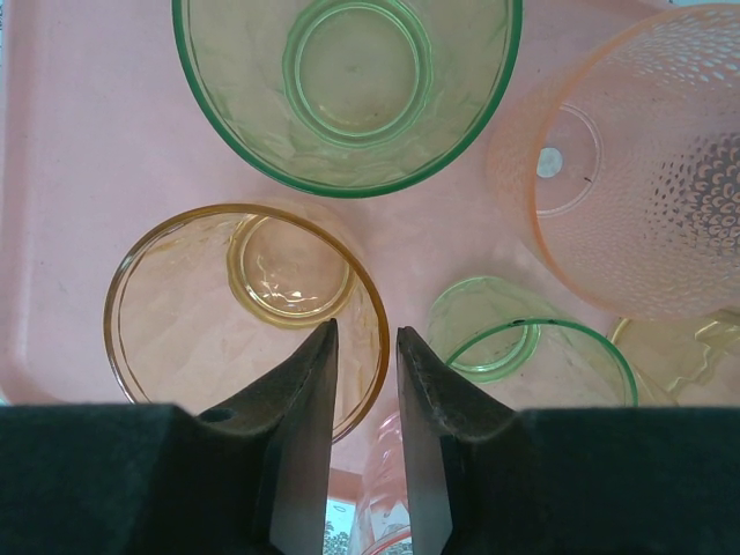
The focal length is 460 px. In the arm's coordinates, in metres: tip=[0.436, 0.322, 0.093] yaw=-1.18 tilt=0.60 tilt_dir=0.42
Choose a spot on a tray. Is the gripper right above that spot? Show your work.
Tray: pixel (69, 174)
Where the gripper would land: (371, 275)
Error right in the image: about -0.138 m
Error up in the image: about 0.047 m
Image right, in the arm's axes = (cos(yaw), sin(yaw)) = (cos(-1.18), sin(-1.18)) = (0.381, -0.925)
Image up, in the arm's axes = (-sin(yaw), cos(yaw)) = (0.925, 0.381)
Move = error right * image right + error up * image up = -0.138 * (0.381, -0.925) + 0.047 * (0.925, 0.381) = (-0.009, 0.146) m
Target = tip + move = (0.436, 0.322) + (-0.009, 0.146) = (0.427, 0.468) m
Length of the move = sqrt((-0.009)^2 + 0.146^2) = 0.146 m
Lined up (within 0.02 m)? 0.146 >= 0.02, so no
